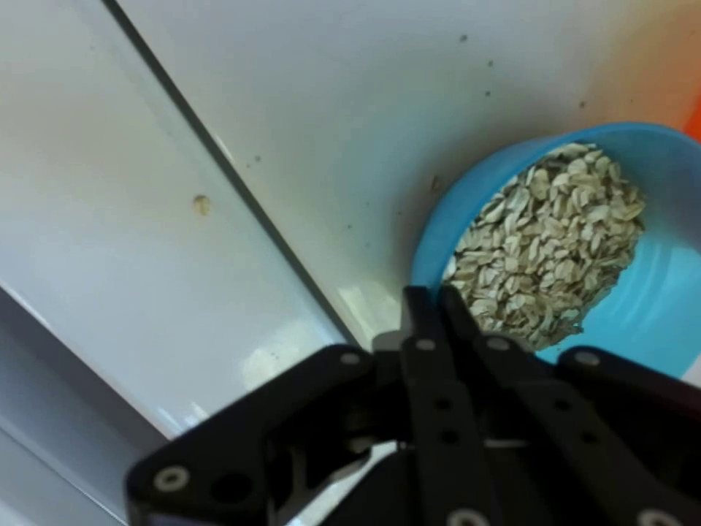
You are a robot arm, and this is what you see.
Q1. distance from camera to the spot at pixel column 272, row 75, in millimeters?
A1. About 175 millimeters from the camera.

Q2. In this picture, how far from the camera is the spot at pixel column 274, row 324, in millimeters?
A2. It's 212 millimeters away.

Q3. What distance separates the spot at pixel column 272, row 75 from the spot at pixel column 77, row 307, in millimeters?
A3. They're about 105 millimeters apart.

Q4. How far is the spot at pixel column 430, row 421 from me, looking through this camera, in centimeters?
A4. I'd say 9.3 centimeters.

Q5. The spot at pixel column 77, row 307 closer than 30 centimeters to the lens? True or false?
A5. true

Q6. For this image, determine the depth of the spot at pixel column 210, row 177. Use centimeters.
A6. Close to 18.3 centimeters.

